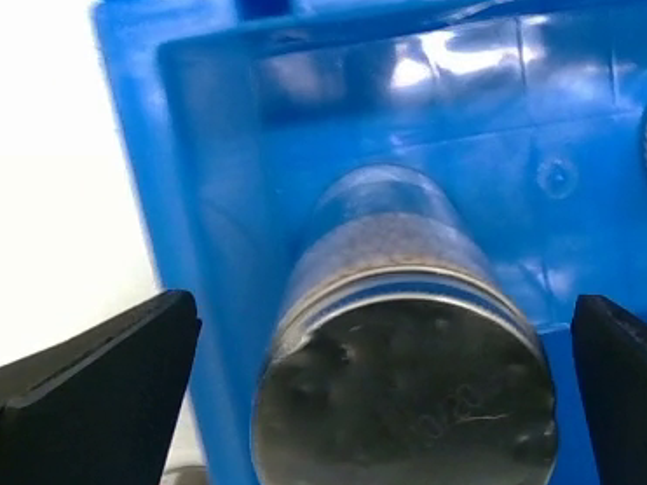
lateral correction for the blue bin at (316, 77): left
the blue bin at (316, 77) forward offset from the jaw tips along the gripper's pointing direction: 4.8 inches
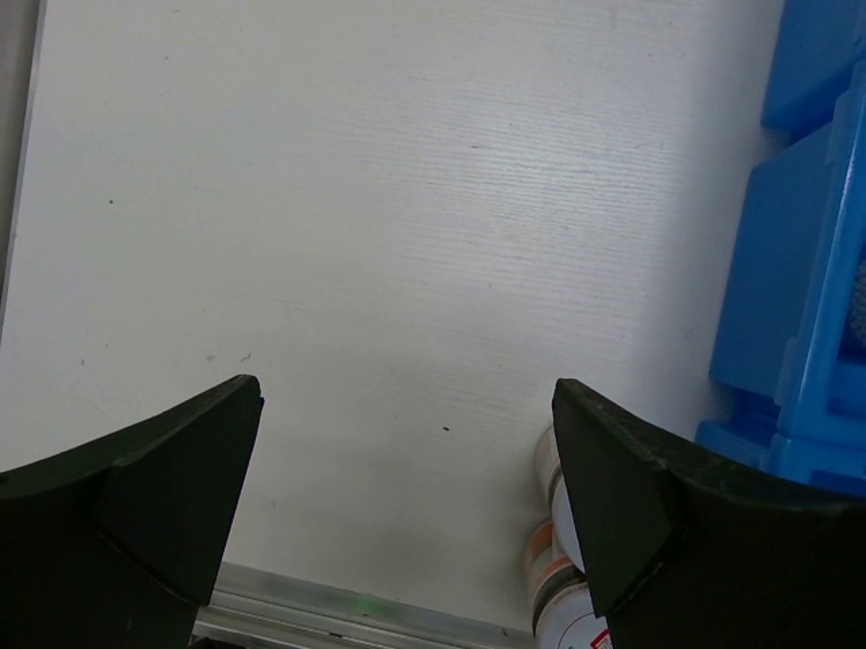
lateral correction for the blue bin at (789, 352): right
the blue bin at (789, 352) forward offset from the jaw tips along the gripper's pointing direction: 2.0 inches
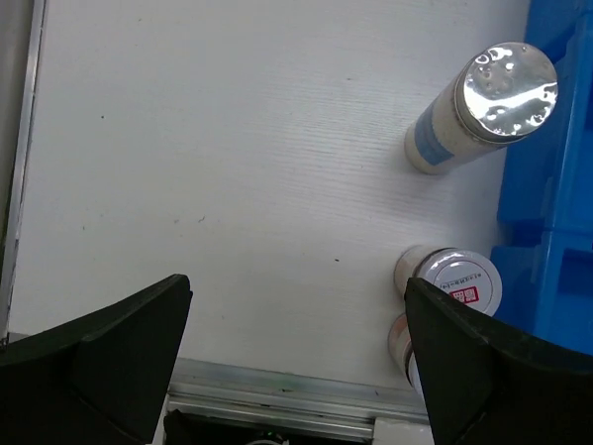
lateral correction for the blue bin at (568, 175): right
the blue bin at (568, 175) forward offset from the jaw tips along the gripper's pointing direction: 4.9 inches
